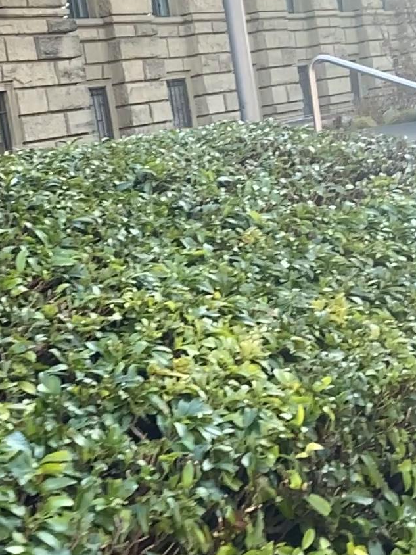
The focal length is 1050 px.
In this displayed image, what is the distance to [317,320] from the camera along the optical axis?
10.3ft

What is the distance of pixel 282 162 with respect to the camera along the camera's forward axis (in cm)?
441

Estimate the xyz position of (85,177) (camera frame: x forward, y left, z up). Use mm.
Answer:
(3605, 424, 347)

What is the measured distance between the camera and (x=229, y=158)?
4.30m

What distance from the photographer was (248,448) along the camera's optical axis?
2415mm

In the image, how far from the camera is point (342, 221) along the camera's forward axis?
391 cm

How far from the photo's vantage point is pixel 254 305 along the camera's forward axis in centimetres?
305

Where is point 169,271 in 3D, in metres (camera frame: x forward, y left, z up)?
(3.04, 0.11, 0.02)

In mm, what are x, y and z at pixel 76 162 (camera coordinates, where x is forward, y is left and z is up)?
(3800, 483, 421)

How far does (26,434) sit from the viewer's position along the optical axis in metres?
2.16

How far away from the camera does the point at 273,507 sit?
2465mm

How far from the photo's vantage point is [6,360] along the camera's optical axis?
2.40 meters
